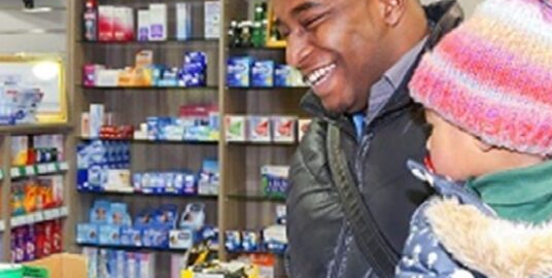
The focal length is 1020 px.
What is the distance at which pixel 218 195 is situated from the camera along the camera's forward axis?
7355 millimetres

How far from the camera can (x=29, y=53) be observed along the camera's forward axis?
8328mm

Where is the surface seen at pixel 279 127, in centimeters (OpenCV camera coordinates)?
(2, -8, 727)

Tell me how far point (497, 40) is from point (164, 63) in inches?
256

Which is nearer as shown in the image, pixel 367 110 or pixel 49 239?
pixel 367 110

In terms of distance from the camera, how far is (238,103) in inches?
298

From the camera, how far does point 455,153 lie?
1523 millimetres

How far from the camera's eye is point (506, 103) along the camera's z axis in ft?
4.74

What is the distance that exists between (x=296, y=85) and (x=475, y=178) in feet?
18.9

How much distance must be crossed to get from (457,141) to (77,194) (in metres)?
6.30

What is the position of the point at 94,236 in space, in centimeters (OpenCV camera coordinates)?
(-136, 73, 756)

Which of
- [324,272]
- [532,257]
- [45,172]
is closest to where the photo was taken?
[532,257]

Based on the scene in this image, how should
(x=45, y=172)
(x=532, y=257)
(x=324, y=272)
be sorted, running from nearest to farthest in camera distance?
1. (x=532, y=257)
2. (x=324, y=272)
3. (x=45, y=172)

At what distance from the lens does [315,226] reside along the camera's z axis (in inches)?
76.5

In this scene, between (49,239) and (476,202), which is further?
(49,239)

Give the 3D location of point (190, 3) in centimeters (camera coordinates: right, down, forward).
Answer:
(-64, -101, 763)

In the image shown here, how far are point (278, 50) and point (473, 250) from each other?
6123 mm

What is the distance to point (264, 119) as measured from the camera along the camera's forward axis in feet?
23.9

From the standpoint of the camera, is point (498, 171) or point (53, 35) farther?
point (53, 35)

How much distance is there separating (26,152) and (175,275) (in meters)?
1.57

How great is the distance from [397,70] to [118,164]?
19.6 feet

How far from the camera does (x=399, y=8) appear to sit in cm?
199

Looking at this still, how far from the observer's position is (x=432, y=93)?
5.02 feet
